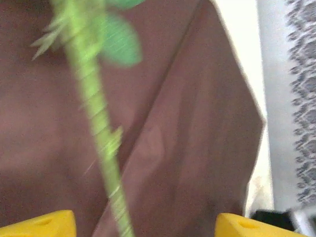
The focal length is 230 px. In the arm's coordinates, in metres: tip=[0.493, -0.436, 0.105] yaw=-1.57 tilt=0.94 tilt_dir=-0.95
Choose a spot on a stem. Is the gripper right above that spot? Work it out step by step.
Stem: pixel (98, 113)
Going straight down, the gripper lands at: (55, 195)
Offset right in the picture ~ 0.031 m
Offset up in the picture ~ 0.055 m
Picture right, in the arm's axes = (cos(yaw), sin(yaw)) = (cos(-1.57), sin(-1.57)) = (0.001, -1.000)
Picture up, in the arm's axes = (-sin(yaw), cos(yaw)) = (1.000, 0.001)
Move = offset right * picture right + offset up * picture up = 0.031 * (0.001, -1.000) + 0.055 * (1.000, 0.001) = (0.055, -0.031) m
Target = tip + move = (0.493, -0.436) + (0.055, -0.031) = (0.548, -0.467) m
Distance to move = sqrt(0.055**2 + (-0.031)**2) = 0.063 m
Lined up (within 0.02 m)? 0.063 >= 0.02, so no
